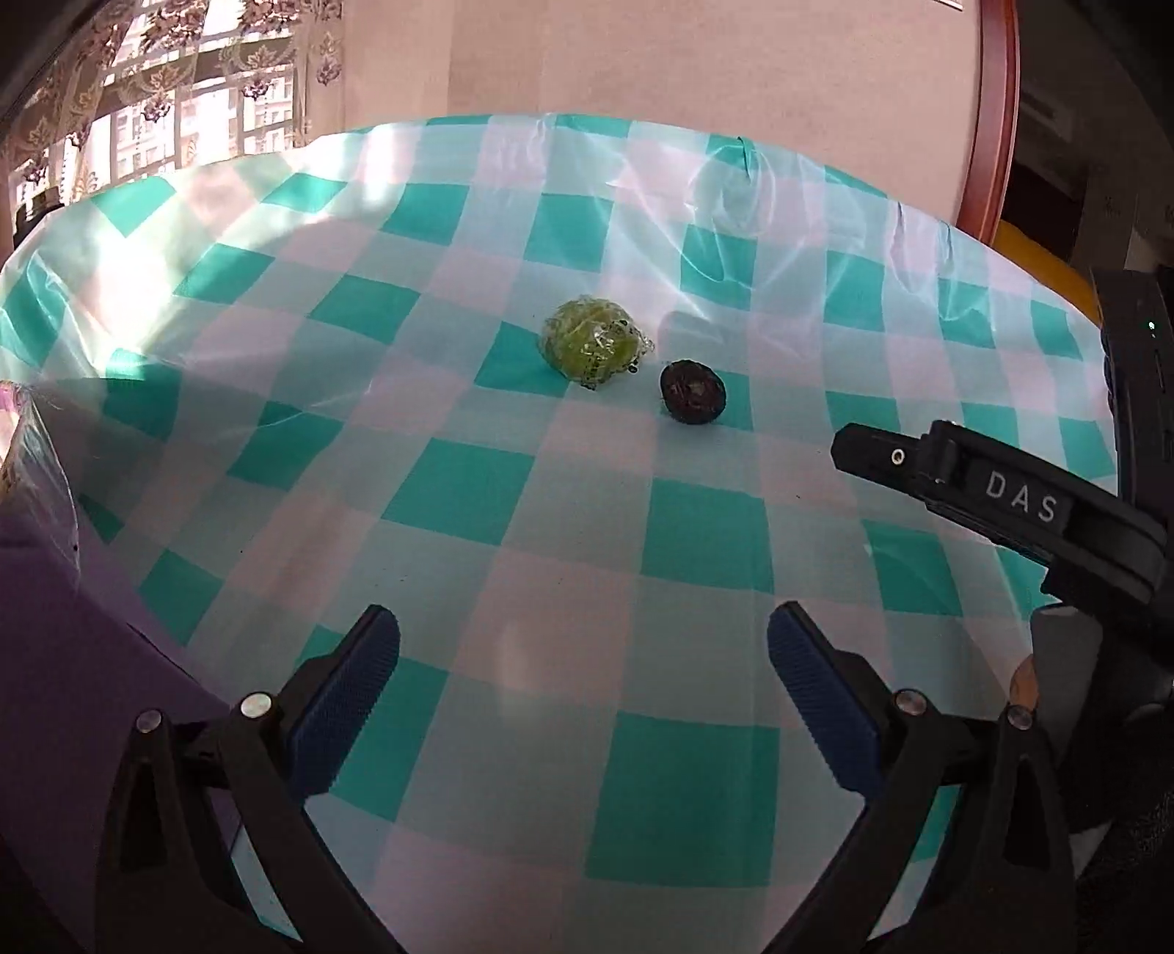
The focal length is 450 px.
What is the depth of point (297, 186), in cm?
25.8
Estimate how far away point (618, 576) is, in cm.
17.4
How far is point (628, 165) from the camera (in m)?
0.27
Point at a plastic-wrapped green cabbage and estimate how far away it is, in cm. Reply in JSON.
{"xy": [588, 339], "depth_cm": 25.6}
